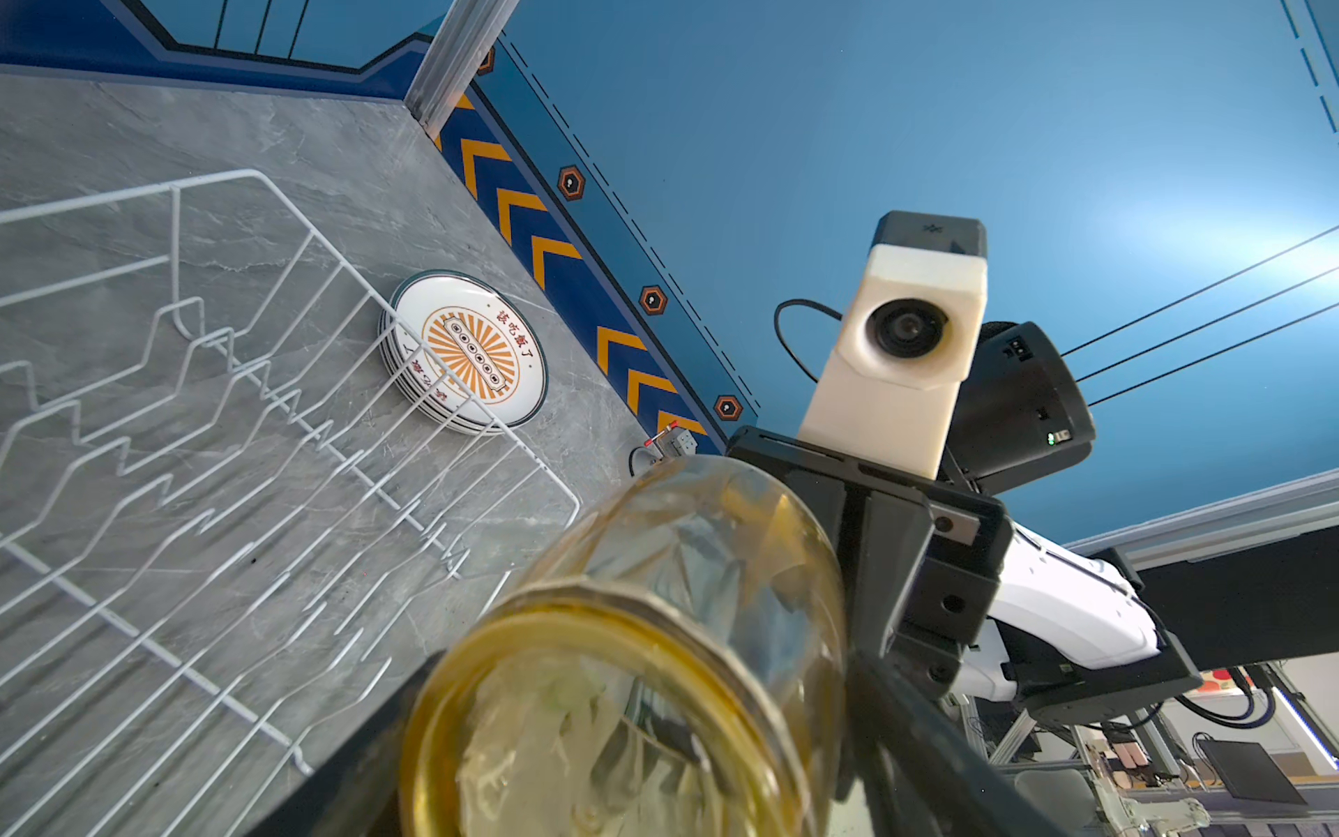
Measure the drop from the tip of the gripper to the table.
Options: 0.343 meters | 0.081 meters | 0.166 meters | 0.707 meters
0.343 meters

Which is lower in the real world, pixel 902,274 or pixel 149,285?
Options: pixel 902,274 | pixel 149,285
pixel 149,285

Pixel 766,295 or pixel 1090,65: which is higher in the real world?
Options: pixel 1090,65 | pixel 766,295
pixel 1090,65

